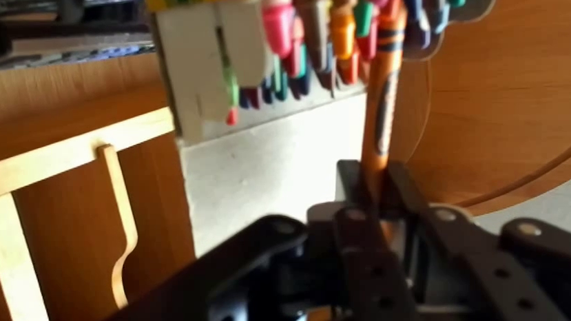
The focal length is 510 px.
Tell me the distance from the viewpoint to the orange crayon at [383, 102].
137 mm
Tell me the distance from the viewpoint to the surface at [431, 4].
119 mm
Tell me the distance from the viewpoint to the surface at [528, 284].
95 mm
Tell me the distance from the viewpoint to the surface at [49, 140].
290 mm
Tell me the distance from the viewpoint to the surface at [288, 186].
173 mm
Tell me the distance from the viewpoint to the surface at [128, 11].
201 mm
the depth at the surface at [36, 52]?
147 mm
